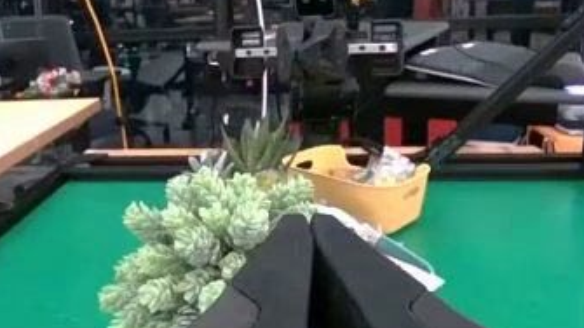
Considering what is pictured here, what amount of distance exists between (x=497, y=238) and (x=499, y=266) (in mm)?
63

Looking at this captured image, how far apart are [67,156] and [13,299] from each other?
384mm

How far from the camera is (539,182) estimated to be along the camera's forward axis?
747mm

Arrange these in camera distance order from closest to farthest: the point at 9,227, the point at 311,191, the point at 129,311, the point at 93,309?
the point at 129,311
the point at 311,191
the point at 93,309
the point at 9,227

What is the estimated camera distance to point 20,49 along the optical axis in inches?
82.56

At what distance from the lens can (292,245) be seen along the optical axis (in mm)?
90

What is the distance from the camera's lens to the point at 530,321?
44.9 centimetres

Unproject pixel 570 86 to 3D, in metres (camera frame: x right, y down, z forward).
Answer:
(0.472, -0.134, 1.002)

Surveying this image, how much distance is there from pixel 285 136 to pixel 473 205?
0.244 meters

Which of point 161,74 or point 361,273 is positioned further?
point 161,74

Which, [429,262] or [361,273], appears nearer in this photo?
[361,273]

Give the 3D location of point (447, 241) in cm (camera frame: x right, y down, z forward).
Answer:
(15.3, 7.7, 58.1)

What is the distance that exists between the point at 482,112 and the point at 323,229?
0.682 m

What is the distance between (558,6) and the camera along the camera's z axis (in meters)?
3.620

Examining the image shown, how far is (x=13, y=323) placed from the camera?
16.97 inches

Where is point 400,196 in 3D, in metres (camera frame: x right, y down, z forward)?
(0.107, 0.032, 0.581)

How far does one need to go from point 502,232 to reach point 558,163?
0.796 ft

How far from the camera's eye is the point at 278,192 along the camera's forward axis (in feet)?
1.154

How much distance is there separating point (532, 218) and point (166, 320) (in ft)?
1.542

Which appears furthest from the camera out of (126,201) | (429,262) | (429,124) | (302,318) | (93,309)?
(429,124)

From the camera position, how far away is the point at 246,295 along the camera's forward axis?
7.2 cm

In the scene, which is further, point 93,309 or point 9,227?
point 9,227

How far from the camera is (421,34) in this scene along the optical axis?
130.8cm
